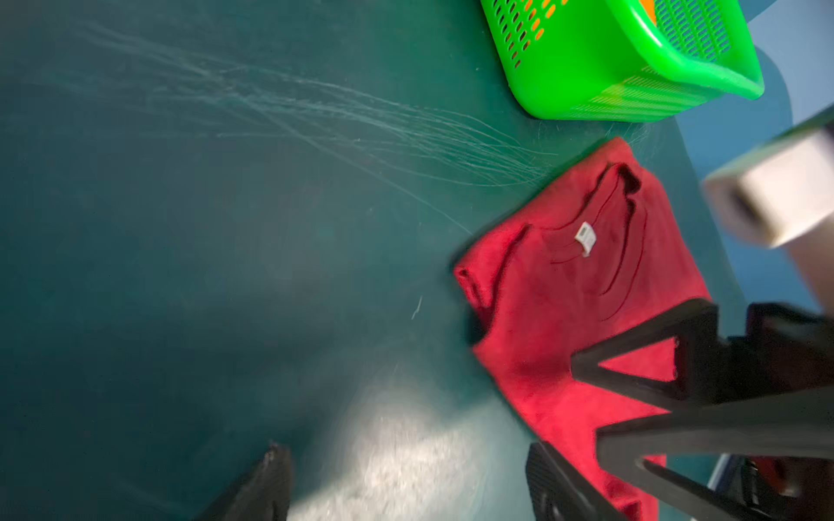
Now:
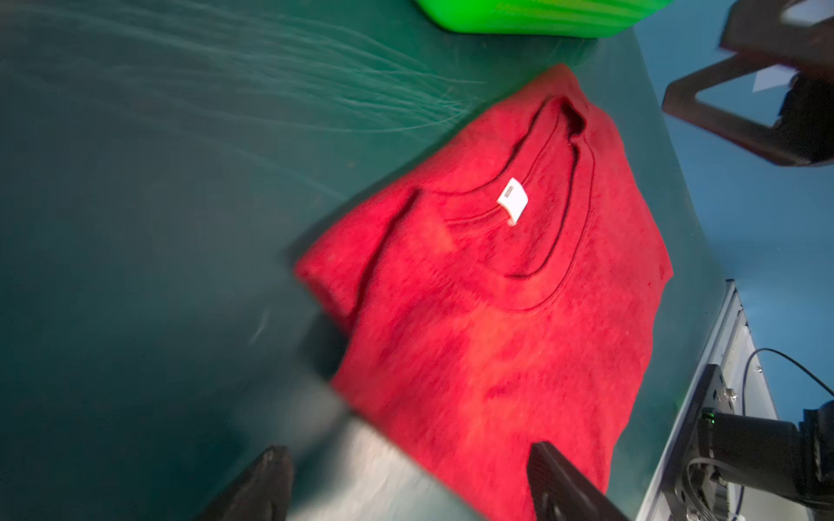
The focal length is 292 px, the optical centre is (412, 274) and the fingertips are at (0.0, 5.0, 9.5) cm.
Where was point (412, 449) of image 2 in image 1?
[522, 406]
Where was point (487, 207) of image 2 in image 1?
[569, 241]
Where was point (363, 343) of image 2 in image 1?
[497, 325]
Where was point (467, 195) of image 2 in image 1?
[556, 231]
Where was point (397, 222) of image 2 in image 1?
[515, 245]
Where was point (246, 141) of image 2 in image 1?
[414, 187]
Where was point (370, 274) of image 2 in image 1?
[500, 279]
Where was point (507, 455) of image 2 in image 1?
[585, 428]
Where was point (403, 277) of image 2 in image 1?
[520, 283]
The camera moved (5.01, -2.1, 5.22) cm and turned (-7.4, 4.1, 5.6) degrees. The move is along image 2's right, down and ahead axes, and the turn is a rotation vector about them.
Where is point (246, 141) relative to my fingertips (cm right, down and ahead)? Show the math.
In image 1: (414, 187)
Lens distortion: small
Without the rotation = (414, 187) rotated by (7.4, -4.1, -5.6) degrees = (382, 145)
Disparity in x = 382 − 246 = 136 px
Pixels from centre = 382 − 412 = -30 px
Depth = (focal length × move right − pixels from centre × move ahead) / disparity = (292 × 5.01 − (-30) × 5.22) / 136 = (1462.92 − (-156.6)) / 136 = 1619.52 / 136 = 11.9 cm
Right of the camera ≈ -6.8 cm
Down from the camera ≈ -5.1 cm
Offset = (right, down, depth) − fingertips = (-6.8, -5.1, 11.9) − (0.0, 5.0, 9.5) = (-6.8, -10.1, 2.4) cm
If I closed now, would that point be between the fingertips? no
